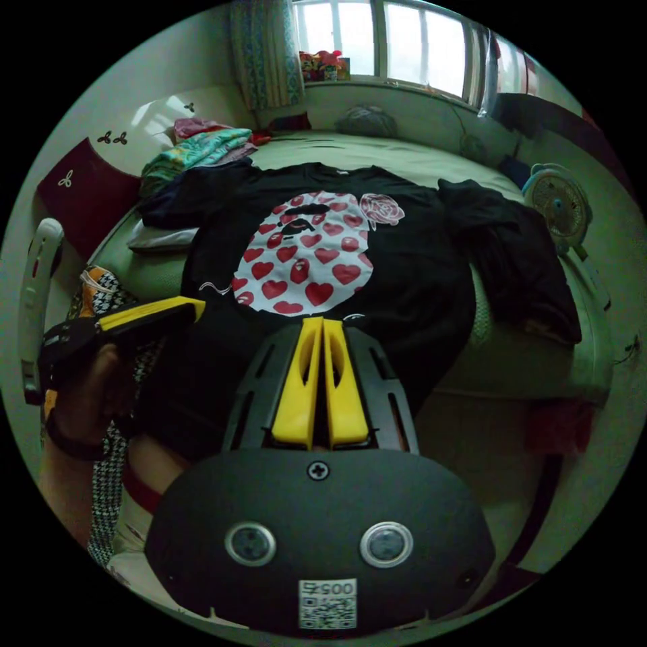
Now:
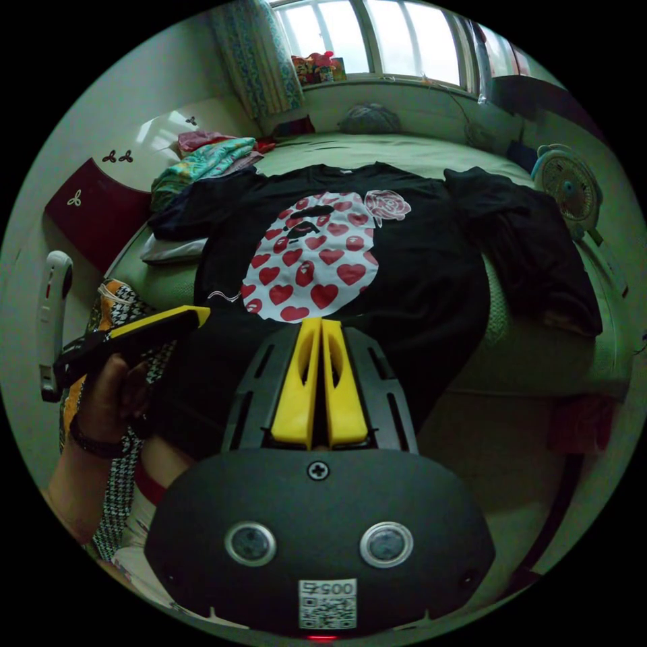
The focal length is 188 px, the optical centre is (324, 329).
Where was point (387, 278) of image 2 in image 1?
[380, 281]
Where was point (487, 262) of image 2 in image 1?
[474, 271]
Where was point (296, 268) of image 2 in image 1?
[291, 265]
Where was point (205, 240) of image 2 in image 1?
[196, 230]
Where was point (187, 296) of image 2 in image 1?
[174, 286]
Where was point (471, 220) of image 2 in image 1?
[462, 231]
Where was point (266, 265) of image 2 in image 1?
[259, 259]
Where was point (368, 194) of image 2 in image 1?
[363, 197]
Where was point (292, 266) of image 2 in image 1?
[287, 263]
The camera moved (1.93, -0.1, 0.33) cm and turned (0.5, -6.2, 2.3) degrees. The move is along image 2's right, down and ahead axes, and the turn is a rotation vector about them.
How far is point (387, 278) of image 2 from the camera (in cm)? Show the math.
Same point in image 1: (380, 281)
Lens distortion: small
Corrected for the turn = (380, 281) rotated by (-0.5, 6.2, -2.3) degrees = (401, 278)
Parallax in x = 401 - 387 = 14 px
Pixels from centre = 401 - 324 = 77 px
Depth = (focal length * move right - pixels from centre * move ahead) / parallax = (188 * 1.93 - 77 * 0.33) / 14 = (362.84 - 25.41) / 14 = 337.43 / 14 = 24.1 cm
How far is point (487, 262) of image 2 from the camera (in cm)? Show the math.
Same point in image 1: (474, 271)
Lens distortion: too large to triangulate
Estimated depth ≈ 22.4 cm
